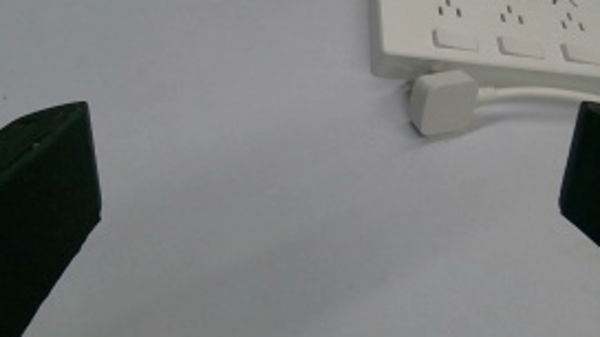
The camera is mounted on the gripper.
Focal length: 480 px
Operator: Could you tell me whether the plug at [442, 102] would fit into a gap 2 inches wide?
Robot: Yep.
